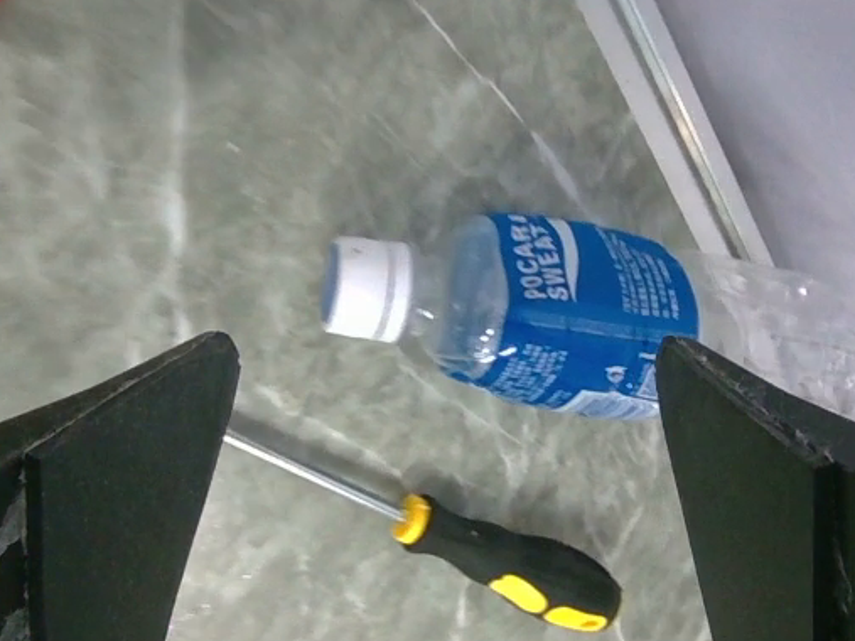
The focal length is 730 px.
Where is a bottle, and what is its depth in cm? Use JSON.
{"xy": [542, 311], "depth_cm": 21.6}
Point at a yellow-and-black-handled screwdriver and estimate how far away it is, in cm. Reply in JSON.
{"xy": [547, 577], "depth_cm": 27.7}
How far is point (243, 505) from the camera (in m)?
0.253
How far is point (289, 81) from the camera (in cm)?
23.2
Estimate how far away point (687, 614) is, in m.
0.346
